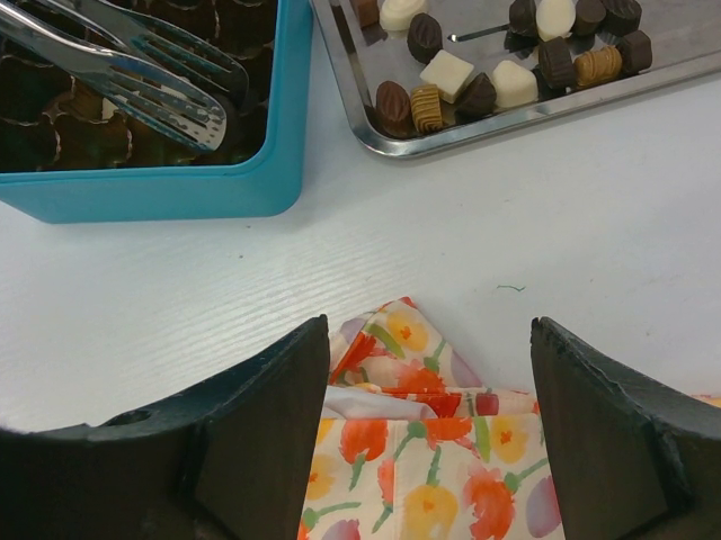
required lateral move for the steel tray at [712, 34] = Right.
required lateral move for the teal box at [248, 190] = Left.
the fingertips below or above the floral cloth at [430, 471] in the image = Above.
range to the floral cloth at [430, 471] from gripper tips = 5 inches.
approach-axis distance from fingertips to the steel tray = 11 inches.
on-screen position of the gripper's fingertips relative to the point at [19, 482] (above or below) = Above.
